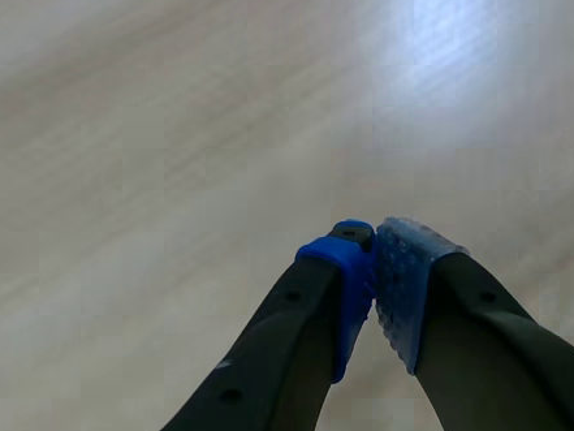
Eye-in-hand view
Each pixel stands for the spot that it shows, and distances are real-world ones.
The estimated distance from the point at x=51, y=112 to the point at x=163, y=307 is 3.4 in.
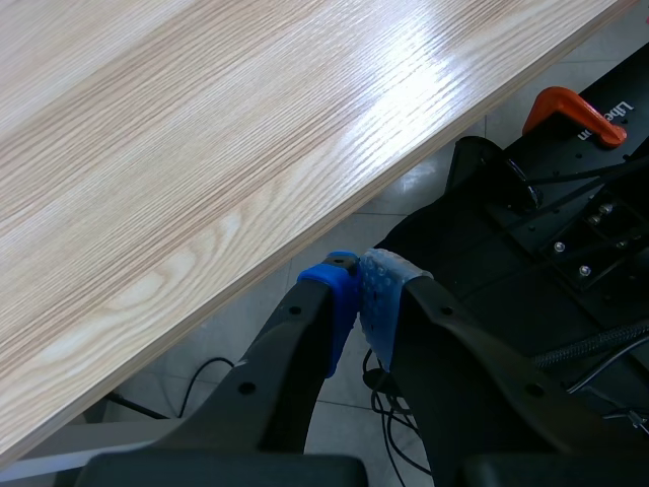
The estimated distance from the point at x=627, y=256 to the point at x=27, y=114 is 19.6 in.
